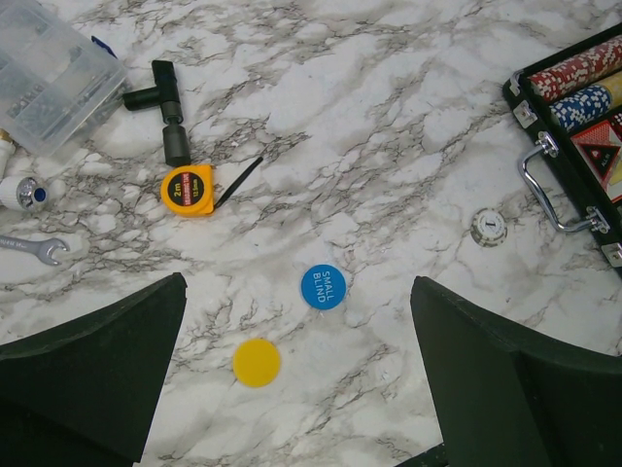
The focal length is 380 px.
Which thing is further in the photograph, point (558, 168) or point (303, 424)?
point (558, 168)

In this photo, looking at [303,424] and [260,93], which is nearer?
[303,424]

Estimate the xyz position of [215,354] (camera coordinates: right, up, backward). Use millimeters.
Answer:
(-105, -124, -405)

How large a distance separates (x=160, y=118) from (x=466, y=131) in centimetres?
37.9

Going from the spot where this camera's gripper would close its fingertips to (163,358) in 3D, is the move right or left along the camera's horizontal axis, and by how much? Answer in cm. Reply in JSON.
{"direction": "left", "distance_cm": 4.5}

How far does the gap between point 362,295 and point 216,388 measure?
18.6 cm

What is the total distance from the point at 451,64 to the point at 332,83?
16.1 cm

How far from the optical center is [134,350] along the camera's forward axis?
0.358ft

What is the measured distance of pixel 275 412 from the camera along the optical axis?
15.67 inches

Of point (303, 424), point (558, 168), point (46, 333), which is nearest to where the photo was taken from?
point (46, 333)

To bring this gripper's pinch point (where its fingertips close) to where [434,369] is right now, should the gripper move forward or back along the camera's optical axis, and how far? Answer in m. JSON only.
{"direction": "back", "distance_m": 0.027}

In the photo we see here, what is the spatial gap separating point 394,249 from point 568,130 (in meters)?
0.254

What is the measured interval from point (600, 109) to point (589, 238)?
0.510 feet

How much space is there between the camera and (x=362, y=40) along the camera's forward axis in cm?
49.6

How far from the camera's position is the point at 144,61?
0.469 metres

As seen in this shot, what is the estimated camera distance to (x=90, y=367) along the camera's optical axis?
0.088 metres

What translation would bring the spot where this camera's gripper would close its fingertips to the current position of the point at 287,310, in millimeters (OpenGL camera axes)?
(-23, -61, -270)

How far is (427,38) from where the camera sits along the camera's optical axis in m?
0.503

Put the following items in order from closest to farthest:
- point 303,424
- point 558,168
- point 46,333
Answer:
point 46,333 → point 303,424 → point 558,168

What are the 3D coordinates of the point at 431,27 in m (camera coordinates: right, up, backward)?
(0.159, 0.283, -0.507)

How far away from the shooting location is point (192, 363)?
402mm

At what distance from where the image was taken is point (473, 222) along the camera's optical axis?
44.9 centimetres

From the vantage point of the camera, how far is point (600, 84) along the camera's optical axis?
45.7 centimetres

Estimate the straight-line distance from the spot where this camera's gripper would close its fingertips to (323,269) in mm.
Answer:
280

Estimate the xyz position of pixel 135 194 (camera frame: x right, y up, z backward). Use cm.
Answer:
(-20.4, 5.0, -43.4)

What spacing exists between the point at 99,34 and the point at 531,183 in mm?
568

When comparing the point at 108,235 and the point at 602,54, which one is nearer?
the point at 108,235
